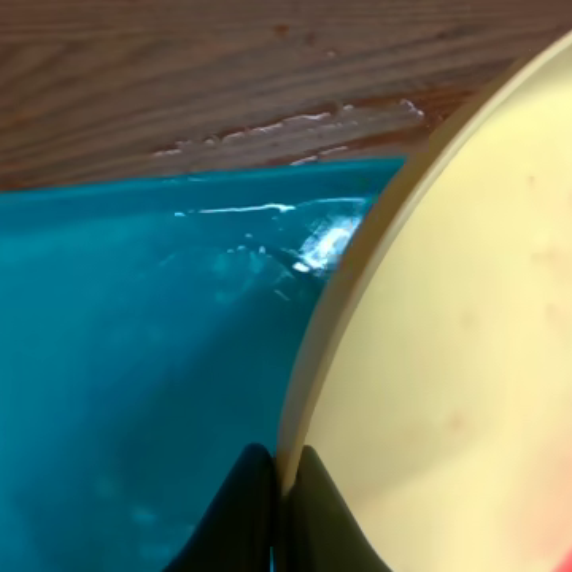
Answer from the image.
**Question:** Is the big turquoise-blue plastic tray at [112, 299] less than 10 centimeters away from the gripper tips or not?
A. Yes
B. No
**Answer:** B.

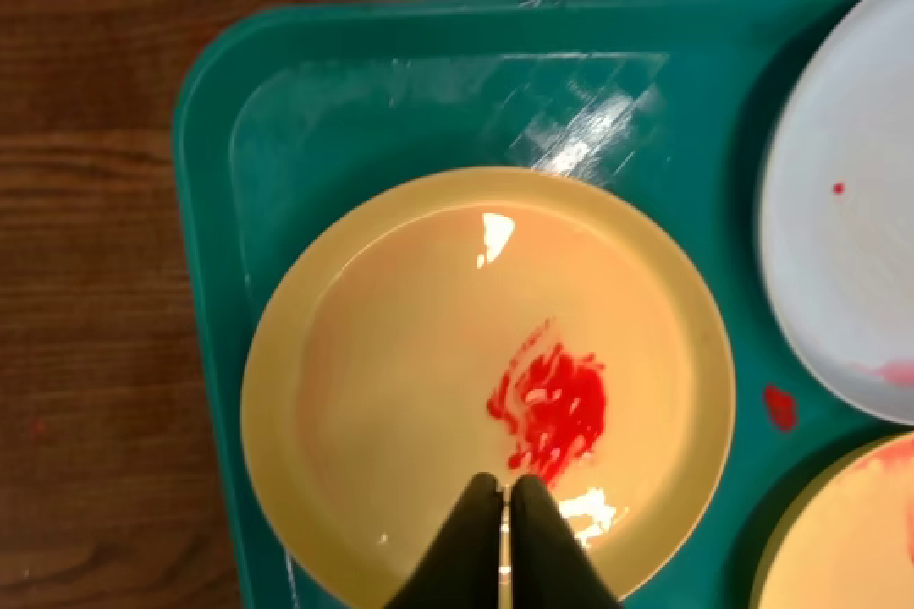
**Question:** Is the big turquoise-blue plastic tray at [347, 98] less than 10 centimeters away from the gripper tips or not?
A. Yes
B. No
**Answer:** B.

